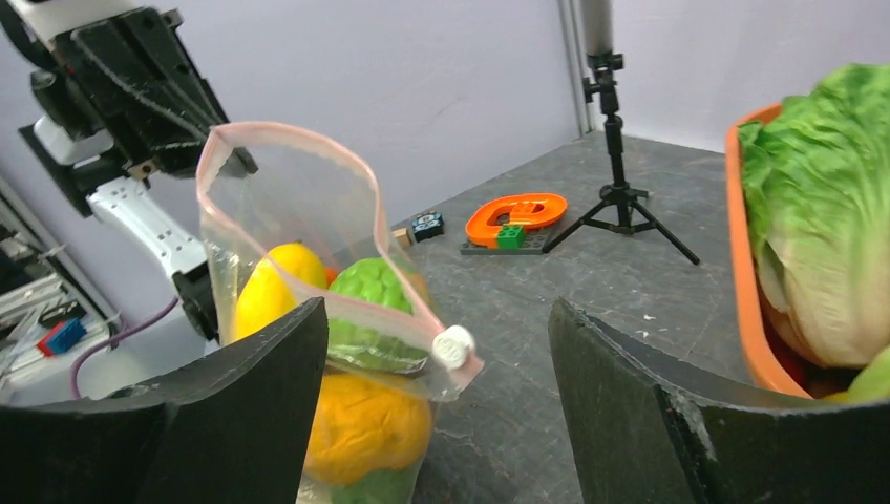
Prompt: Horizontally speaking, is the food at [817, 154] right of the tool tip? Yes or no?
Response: yes

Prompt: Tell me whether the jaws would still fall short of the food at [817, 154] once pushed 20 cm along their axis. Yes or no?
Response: no

